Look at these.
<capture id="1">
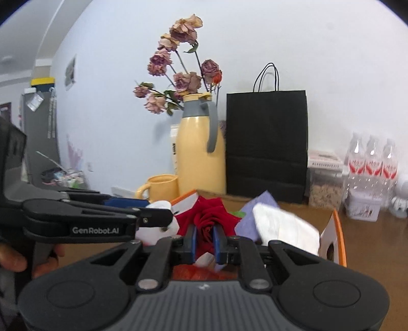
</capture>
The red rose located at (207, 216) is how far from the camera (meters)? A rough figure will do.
0.14
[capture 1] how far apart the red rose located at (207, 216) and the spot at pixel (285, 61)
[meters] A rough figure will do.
0.62
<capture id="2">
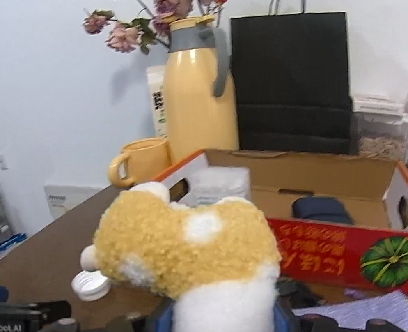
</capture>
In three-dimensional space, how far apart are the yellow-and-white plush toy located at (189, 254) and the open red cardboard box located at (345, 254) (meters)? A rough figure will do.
0.19
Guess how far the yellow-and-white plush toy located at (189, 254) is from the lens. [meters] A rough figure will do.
0.12
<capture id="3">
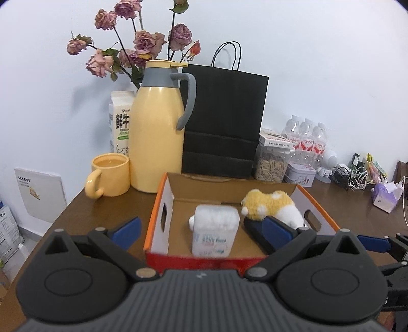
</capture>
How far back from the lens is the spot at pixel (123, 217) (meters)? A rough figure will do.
0.36
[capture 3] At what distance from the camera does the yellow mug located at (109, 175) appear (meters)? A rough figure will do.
0.39
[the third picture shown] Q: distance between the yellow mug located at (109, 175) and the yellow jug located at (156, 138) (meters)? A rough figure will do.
0.13
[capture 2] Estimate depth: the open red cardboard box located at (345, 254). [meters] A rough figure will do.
0.25
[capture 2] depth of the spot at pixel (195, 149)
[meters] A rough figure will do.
0.57
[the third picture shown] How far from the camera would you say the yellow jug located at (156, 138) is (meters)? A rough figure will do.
0.41
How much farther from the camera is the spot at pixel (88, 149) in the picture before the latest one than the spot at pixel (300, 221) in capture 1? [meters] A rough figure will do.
0.83
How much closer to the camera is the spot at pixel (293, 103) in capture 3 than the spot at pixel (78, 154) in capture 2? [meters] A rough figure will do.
0.49
